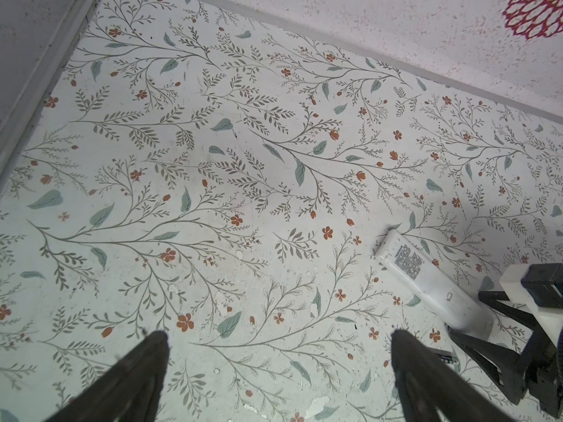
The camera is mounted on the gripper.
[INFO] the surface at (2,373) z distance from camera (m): 0.233
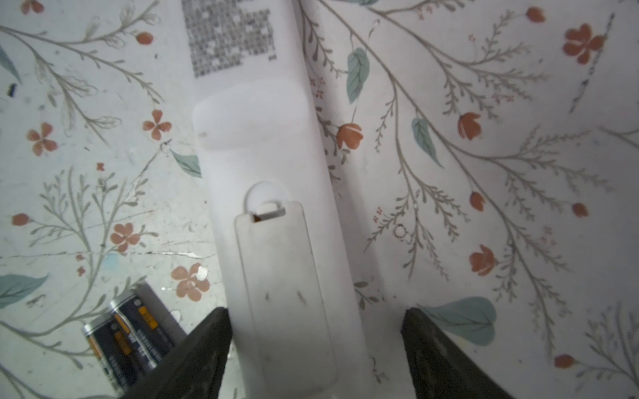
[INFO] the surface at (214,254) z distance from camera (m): 0.101
